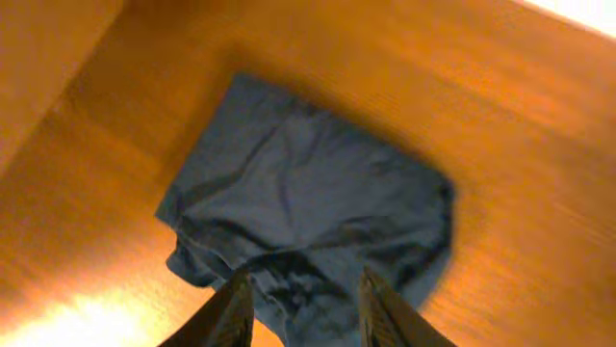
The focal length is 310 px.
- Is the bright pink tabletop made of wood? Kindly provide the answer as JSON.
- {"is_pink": false, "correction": "The surface is brown or orange-brown rather than bright pink, and it appears to be wood."}
- Estimate the distance between the camera and the surface at <549, 114>. Round it.
- 37cm
- Can you see whether the navy garment at <308, 201> or the surface at <111, 227> is farther from the camera?
- the surface at <111, 227>
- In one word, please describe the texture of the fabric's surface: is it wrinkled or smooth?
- Wrinkled
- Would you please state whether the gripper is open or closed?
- Open, with a slight gap.
